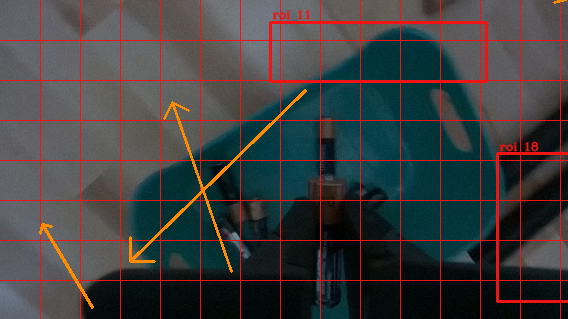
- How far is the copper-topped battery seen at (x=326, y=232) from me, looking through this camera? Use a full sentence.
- In this image, the depth of the copper-topped battery seen at (x=326, y=232) is roughly 9.2 centimetres.
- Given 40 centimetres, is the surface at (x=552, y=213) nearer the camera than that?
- yes
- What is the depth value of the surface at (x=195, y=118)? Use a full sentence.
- The estimated depth of the surface at (x=195, y=118) from the camera is 22.3 centimetres.
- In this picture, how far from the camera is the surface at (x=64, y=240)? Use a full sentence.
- The distance between the lens and the surface at (x=64, y=240) is 22.6 centimetres.
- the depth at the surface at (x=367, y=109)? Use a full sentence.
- Seen from the camera, the surface at (x=367, y=109) lies at a depth of 23.6 centimetres.
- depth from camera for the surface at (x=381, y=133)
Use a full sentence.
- Along the camera's viewing axis, the surface at (x=381, y=133) is 24.0 centimetres out.
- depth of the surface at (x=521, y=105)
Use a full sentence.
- The surface at (x=521, y=105) is at a depth of 25.6 centimetres.
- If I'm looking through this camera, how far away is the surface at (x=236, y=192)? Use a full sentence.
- Measured from the camera, the surface at (x=236, y=192) is 22.5 centimetres away.
